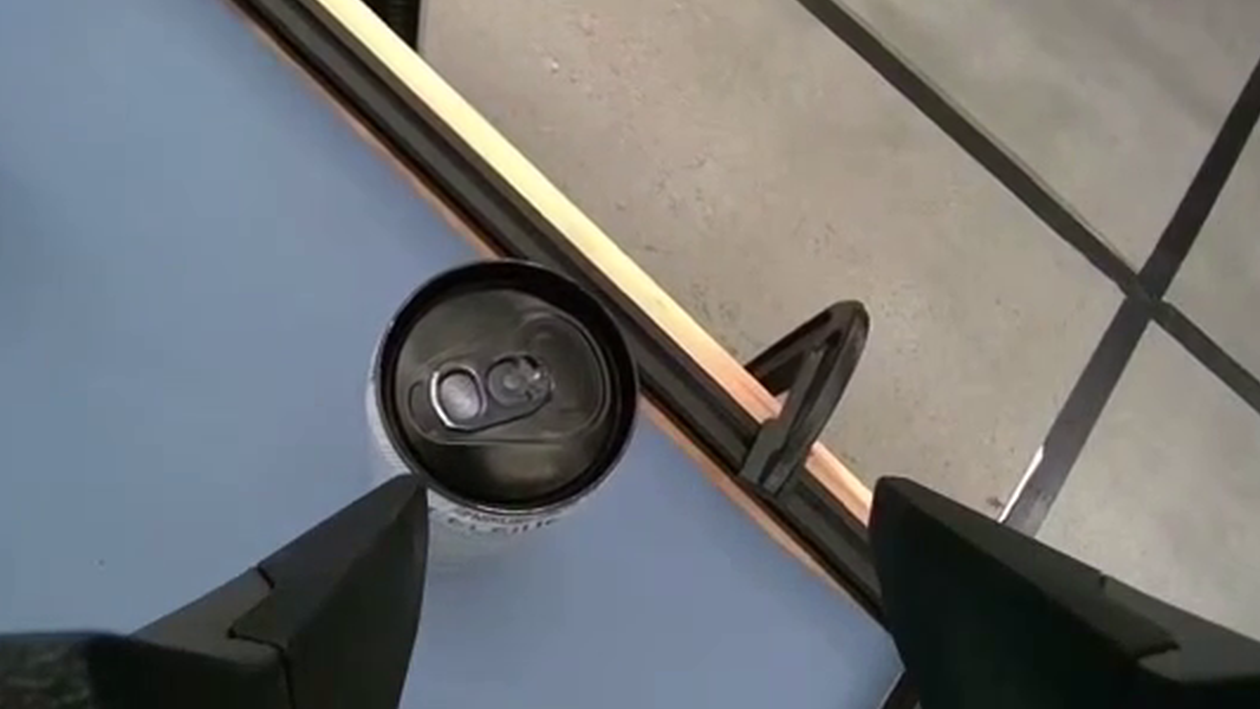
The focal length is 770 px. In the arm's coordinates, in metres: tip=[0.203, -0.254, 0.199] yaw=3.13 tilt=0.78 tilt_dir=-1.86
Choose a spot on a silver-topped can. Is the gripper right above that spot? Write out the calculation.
Silver-topped can: at (509, 402)
Spot straight below the gripper: (482, 615)
Error right in the image: about -0.016 m (measured parallel to the ground, though from here the point appears right of the landing spot)
Error up in the image: about 0.029 m
Image right, in the arm's axes = (cos(yaw), sin(yaw)) = (cos(3.13), sin(3.13)) = (-1.000, 0.012)
Image up, in the arm's axes = (-sin(yaw), cos(yaw)) = (-0.012, -1.000)
Move = error right * image right + error up * image up = -0.016 * (-1.000, 0.012) + 0.029 * (-0.012, -1.000) = (0.016, -0.029) m
Goal = tip + move = (0.203, -0.254) + (0.016, -0.029) = (0.219, -0.283) m
Length of the move = sqrt(0.016^2 + (-0.029)^2) = 0.033 m
Lined up (within 0.02 m)? 0.033 >= 0.02, so no
